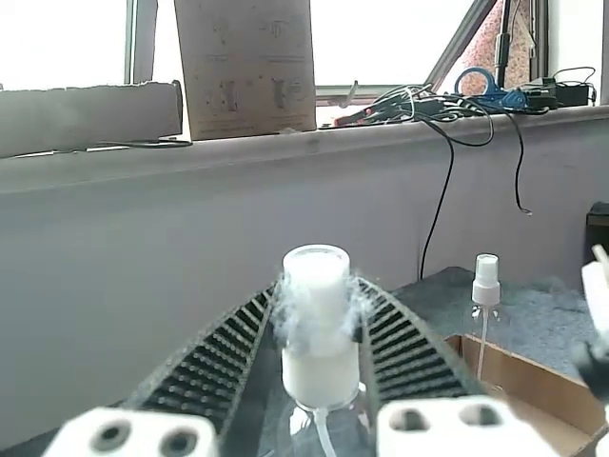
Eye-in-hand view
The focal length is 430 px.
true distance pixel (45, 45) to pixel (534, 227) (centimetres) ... 105
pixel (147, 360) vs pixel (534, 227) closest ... pixel (147, 360)
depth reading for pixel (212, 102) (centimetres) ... 51
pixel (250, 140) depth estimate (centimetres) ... 51
